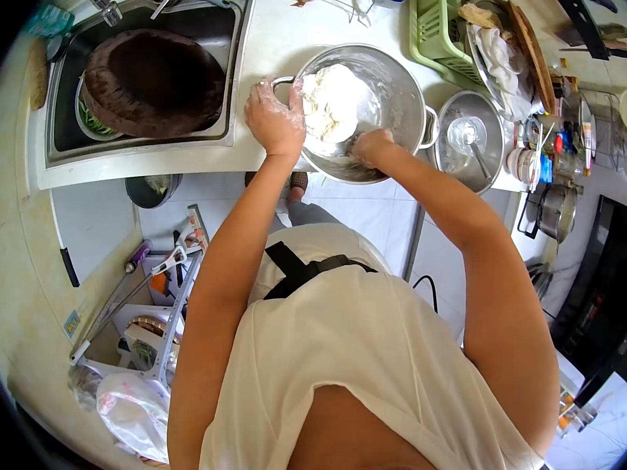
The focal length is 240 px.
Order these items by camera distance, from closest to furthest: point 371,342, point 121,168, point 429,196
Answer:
point 371,342 → point 429,196 → point 121,168

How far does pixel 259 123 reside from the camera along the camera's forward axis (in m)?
0.32

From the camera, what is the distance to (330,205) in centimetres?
137.8

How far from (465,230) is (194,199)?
1.25m

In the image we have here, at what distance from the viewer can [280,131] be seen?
1.020 ft

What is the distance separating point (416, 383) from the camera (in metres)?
0.16

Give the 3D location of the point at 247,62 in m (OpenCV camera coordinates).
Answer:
(-0.146, -0.353, 0.393)

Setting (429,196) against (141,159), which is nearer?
(429,196)

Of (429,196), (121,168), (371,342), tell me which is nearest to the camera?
(371,342)

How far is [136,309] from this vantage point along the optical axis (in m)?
0.71

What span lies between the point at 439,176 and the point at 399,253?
1394mm

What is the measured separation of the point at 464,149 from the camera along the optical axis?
51.6cm

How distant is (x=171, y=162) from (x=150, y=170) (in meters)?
0.06

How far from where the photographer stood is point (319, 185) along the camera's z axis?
131.8 cm

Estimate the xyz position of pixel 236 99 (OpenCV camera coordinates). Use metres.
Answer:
(-0.166, -0.277, 0.426)

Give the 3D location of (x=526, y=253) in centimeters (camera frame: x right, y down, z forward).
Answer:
(100.1, 10.8, 80.8)

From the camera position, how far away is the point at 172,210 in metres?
1.15

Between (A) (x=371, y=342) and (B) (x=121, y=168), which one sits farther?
(B) (x=121, y=168)

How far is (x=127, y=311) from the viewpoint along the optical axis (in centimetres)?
69.4

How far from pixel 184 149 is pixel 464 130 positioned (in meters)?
0.68

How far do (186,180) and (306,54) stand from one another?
3.143 feet

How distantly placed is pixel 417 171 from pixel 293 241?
227 millimetres

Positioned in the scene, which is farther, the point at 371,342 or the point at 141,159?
the point at 141,159
